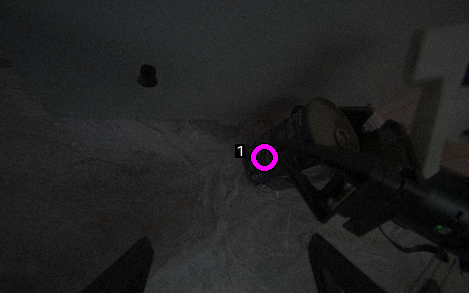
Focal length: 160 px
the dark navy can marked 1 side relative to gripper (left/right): Right
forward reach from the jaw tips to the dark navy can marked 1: 11 centimetres
